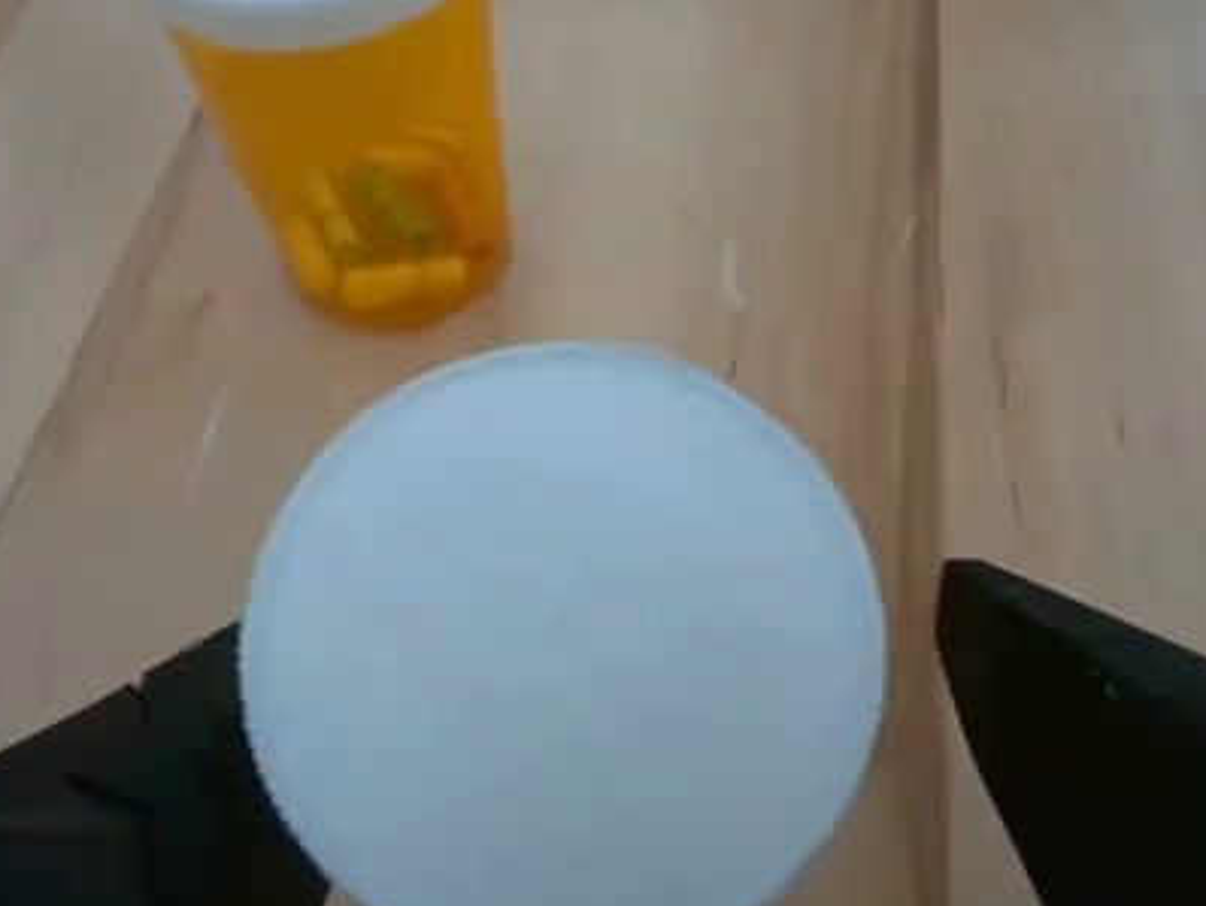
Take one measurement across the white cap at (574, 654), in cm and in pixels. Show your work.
True span ≈ 4.1 cm
Opposite edges: (240, 654), (883, 654)
Apparent span = 883 - 240 = 643 px
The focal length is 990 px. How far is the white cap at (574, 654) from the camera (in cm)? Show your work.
Distance = focal length × true span / apparent span = 990 × 4.1 / 643 = 6.3 cm
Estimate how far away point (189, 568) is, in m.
0.140
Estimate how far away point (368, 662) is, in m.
0.062
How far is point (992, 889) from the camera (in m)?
0.117
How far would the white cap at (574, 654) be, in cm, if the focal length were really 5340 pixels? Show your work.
Distance = focal length × true span / apparent span = 5340 × 4.1 / 643 = 34.0 cm
